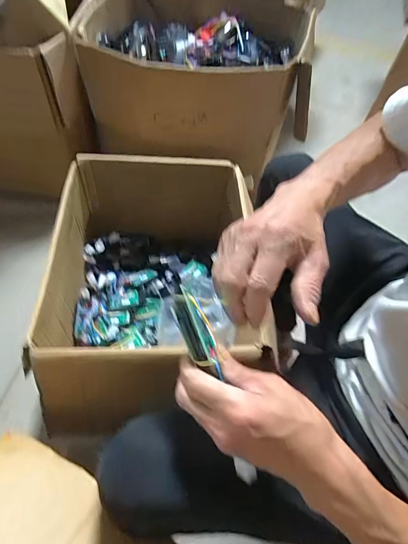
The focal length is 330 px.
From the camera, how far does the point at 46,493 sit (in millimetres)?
439

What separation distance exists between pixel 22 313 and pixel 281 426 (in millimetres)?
1127

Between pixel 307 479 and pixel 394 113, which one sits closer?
pixel 307 479

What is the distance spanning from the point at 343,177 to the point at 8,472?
586 millimetres

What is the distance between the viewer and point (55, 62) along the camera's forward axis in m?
0.861

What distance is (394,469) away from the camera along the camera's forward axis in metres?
0.396

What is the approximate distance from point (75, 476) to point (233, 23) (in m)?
1.241

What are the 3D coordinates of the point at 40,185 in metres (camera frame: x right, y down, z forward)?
(-0.637, -0.335, 1.228)

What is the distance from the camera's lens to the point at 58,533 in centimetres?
40.9

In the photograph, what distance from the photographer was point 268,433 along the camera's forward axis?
0.810 ft

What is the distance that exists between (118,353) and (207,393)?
1.014 feet

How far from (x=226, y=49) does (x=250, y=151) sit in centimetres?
30.9

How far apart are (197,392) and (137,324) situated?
60.2cm

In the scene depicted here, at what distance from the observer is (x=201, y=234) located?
1.154 m

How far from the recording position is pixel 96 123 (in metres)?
1.114

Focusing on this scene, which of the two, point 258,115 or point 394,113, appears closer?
point 394,113

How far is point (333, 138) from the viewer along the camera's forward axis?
1.958m

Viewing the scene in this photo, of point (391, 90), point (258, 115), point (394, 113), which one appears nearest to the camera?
point (394, 113)

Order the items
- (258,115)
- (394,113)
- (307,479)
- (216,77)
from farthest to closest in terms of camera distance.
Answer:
(258,115) → (216,77) → (394,113) → (307,479)

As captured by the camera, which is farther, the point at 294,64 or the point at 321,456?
the point at 294,64

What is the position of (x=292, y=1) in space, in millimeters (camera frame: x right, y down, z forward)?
(292, -906, 1147)

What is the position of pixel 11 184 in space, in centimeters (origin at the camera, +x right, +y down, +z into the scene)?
(-74.1, -33.2, 120.2)

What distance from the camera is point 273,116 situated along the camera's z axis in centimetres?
100.0
